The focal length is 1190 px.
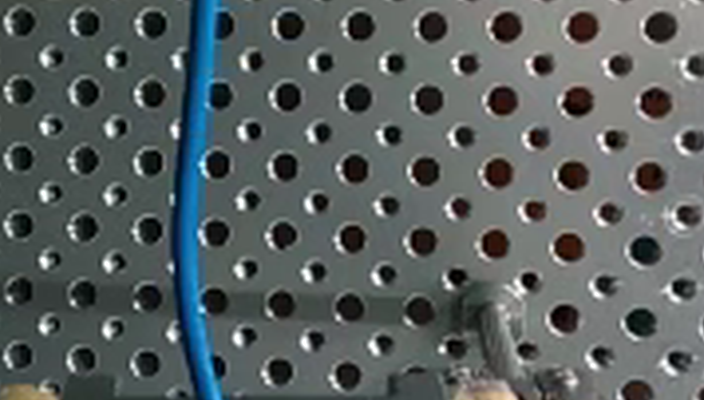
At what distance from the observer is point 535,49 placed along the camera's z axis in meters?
0.34

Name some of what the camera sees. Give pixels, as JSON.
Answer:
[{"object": "blue cable", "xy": [199, 148]}]

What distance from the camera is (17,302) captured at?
352mm

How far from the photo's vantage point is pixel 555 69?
33.5 centimetres

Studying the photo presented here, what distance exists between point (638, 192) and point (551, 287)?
35mm

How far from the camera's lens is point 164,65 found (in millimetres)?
343

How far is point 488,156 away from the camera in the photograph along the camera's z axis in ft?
1.11

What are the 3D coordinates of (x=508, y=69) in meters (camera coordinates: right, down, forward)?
(0.043, -0.036, 0.336)

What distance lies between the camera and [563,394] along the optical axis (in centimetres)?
21.4

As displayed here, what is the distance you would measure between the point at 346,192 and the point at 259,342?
0.167ft

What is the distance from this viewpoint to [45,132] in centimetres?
35.0

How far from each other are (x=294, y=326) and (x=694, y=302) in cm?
11.0

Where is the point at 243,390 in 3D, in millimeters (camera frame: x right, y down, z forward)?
(-32, 56, 346)

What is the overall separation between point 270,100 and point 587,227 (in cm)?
9.5

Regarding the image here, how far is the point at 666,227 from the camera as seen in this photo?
335 mm
